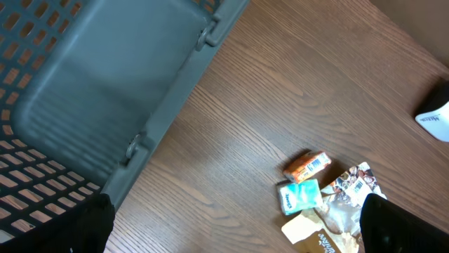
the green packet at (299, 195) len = 7 centimetres
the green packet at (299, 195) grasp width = 5 centimetres
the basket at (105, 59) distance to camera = 41 centimetres
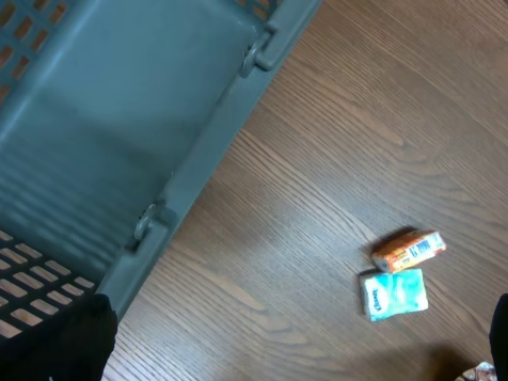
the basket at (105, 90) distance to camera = 41 centimetres
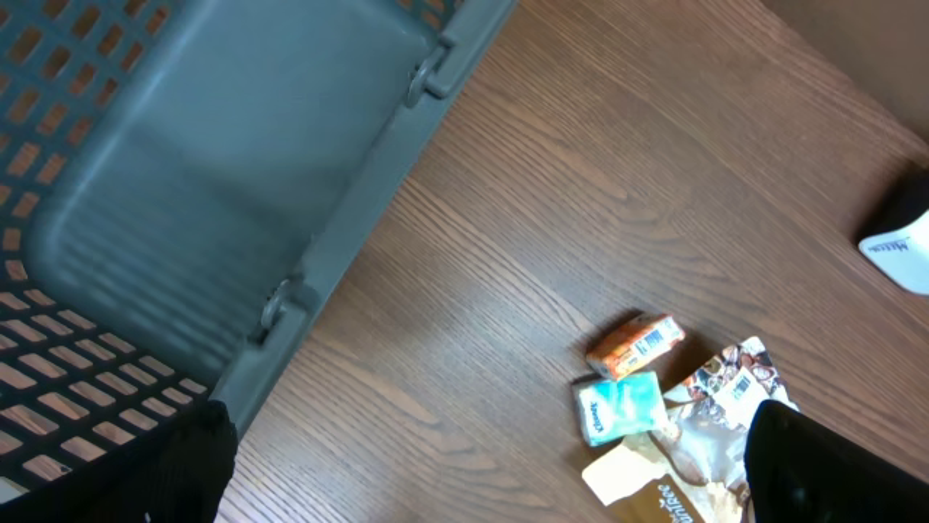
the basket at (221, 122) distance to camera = 41 centimetres
